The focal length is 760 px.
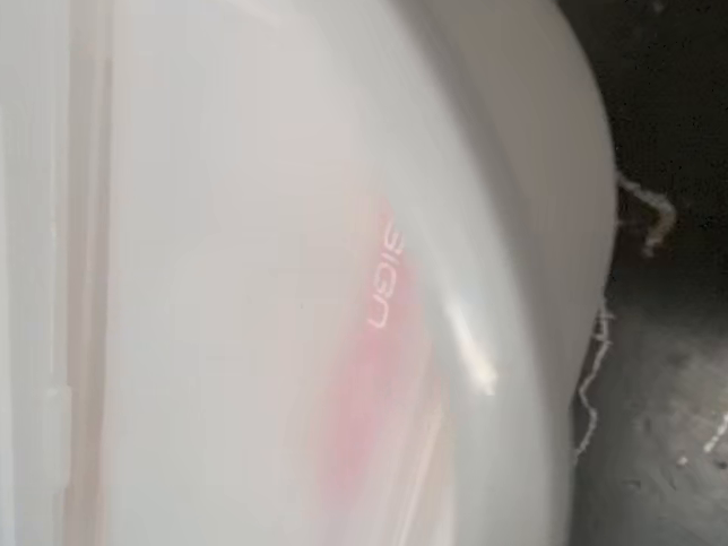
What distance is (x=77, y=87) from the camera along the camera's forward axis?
11.9 cm

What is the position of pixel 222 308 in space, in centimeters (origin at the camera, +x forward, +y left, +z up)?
(12.7, 2.3, -0.5)

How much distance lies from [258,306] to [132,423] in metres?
0.037

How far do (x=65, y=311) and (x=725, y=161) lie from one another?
0.356 feet

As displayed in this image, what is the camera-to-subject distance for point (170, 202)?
4.81 inches

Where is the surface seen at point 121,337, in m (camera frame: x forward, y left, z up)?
(0.136, 0.041, -0.010)

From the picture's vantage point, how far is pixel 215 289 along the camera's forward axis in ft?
0.412

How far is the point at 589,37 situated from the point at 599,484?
71 mm

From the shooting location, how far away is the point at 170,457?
0.471 ft

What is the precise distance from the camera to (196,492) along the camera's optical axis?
14.5 cm

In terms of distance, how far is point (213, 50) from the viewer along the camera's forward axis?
11.9 centimetres

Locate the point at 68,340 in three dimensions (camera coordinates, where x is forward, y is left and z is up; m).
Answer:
(0.138, 0.051, -0.011)

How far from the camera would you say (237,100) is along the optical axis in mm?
119

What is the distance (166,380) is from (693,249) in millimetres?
89

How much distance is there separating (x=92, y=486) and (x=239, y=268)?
0.202 ft

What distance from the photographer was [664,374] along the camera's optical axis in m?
0.118

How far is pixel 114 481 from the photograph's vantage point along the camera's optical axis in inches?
6.05
